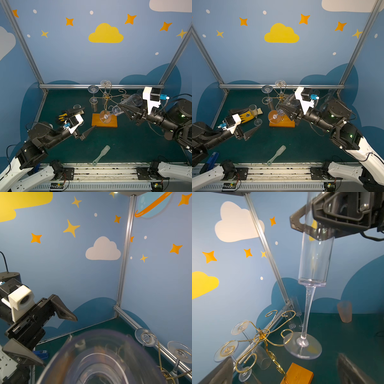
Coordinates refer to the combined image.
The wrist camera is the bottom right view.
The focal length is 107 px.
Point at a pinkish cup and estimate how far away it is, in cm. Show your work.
Position in the image: (344, 311)
Endpoints: (344, 300), (344, 322)
Size in the image = 322 − 300 = 22 px
Real size ≈ 13.1 cm
Depth = focal length × real size ÷ size in the image = 107 × 13.1 ÷ 22 = 63.7 cm
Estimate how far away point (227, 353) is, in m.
0.291
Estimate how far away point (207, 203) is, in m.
0.551
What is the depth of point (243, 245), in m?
0.697
